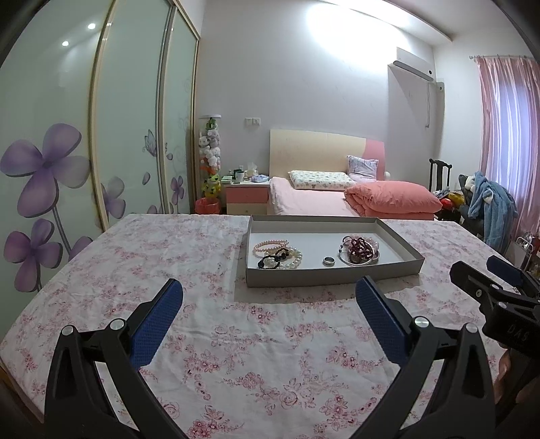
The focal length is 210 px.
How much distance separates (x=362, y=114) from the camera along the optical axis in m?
2.19

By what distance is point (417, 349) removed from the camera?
0.153 ft

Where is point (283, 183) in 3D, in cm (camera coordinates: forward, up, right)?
(214.6, 37.9, 14.8)

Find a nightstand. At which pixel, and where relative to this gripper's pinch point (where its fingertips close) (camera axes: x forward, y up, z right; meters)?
[246,198], offset (2.007, 0.257, -0.232)

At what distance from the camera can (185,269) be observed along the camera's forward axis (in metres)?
0.33

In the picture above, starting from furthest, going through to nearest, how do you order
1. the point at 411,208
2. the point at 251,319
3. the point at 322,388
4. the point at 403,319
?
the point at 411,208, the point at 251,319, the point at 322,388, the point at 403,319

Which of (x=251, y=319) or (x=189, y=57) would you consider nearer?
(x=251, y=319)

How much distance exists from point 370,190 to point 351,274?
1227 millimetres

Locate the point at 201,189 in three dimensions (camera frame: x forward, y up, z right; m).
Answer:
(2.306, 0.351, -0.786)

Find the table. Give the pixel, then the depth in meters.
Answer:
(135, 257), 0.343 meters

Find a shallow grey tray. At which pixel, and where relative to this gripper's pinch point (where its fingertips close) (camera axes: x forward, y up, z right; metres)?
(332, 280), offset (0.172, -0.060, 0.098)

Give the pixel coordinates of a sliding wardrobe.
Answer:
(84, 135)

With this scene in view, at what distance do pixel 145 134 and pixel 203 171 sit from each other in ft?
3.31

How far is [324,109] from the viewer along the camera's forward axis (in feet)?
7.06

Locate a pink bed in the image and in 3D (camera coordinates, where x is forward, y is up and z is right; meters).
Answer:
[354, 199], at (1.618, 0.164, 0.706)

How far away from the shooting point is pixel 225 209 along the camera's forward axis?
7.524 feet

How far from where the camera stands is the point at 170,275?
1.015 feet

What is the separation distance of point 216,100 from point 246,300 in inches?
92.94

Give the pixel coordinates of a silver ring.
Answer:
[328, 260]

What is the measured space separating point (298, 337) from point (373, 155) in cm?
263.0

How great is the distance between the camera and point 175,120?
5.271ft

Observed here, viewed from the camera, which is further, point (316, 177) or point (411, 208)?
point (316, 177)

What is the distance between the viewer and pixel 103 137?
72.6 cm
